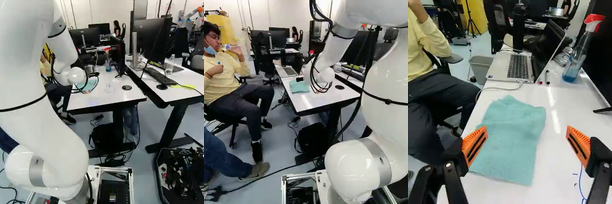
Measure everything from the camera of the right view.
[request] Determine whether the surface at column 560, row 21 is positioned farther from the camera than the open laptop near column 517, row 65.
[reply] yes
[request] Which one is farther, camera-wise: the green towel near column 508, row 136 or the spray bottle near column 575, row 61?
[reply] the spray bottle
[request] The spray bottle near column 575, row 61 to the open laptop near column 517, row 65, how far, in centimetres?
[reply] 28.5 centimetres
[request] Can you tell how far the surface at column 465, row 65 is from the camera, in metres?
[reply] 2.189 metres
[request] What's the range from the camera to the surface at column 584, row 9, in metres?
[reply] 3.123 metres
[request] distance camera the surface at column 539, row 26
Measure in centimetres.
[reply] 166.6 centimetres
